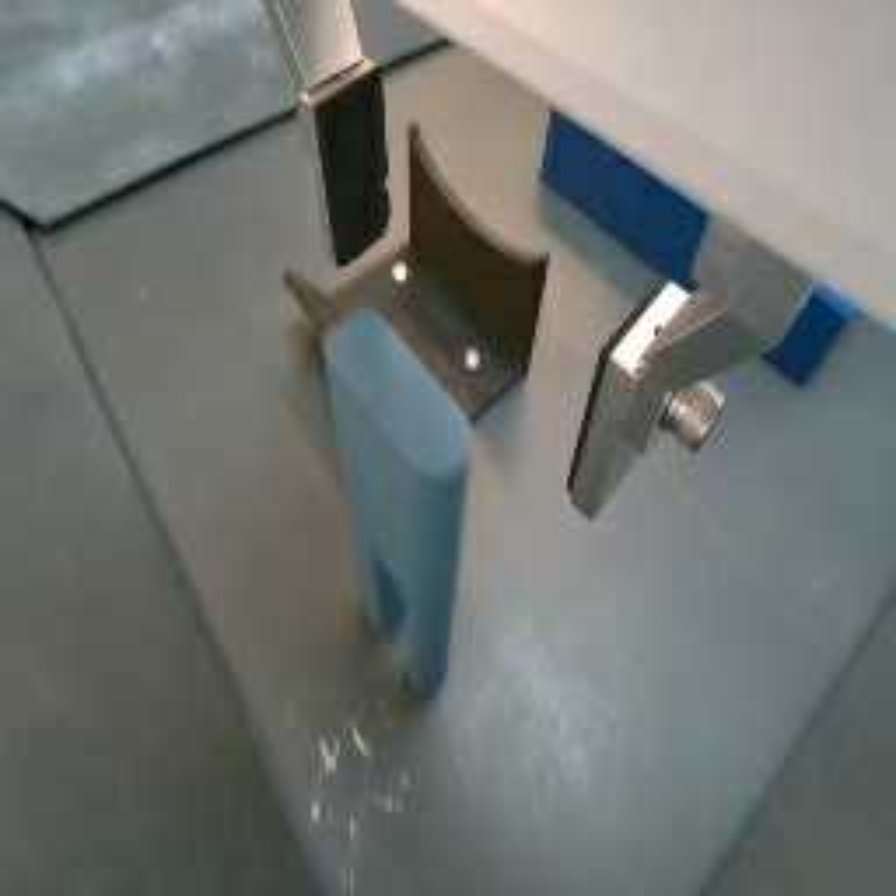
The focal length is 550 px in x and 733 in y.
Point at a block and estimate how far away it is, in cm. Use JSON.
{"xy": [404, 439], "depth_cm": 14.9}
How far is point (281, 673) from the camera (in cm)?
27.0
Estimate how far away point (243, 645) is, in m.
0.28
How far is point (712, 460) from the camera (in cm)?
33.3
